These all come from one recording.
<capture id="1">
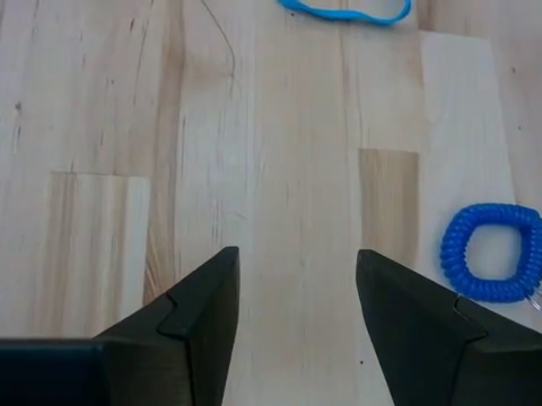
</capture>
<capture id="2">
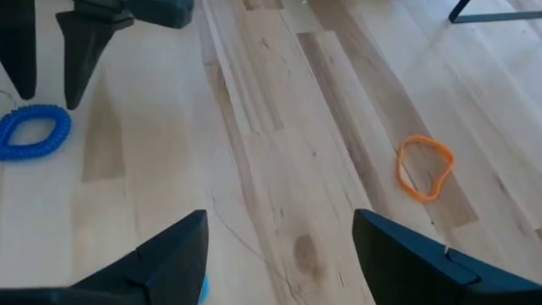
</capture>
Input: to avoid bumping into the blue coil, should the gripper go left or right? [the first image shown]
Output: Left.
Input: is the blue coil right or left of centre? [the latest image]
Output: Left.
